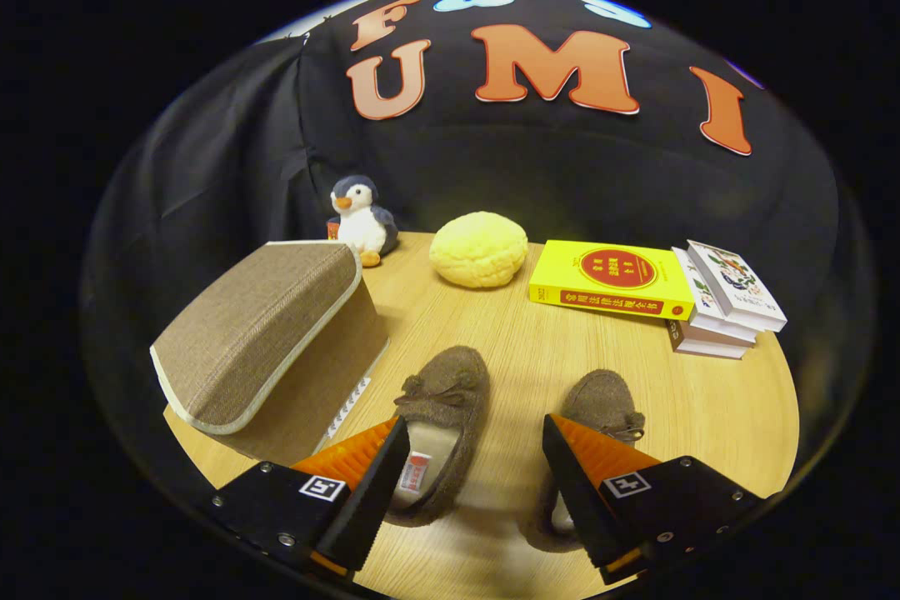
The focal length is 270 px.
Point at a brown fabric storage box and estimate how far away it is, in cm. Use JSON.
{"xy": [269, 342], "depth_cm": 17.9}
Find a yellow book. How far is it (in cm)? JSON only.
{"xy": [611, 279], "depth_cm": 39.3}
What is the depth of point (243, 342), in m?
0.153
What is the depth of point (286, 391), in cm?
20.2
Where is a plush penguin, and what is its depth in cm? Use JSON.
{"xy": [361, 218], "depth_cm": 52.0}
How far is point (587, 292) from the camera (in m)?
0.385
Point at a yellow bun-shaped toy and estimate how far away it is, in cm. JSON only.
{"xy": [478, 249], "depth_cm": 42.6}
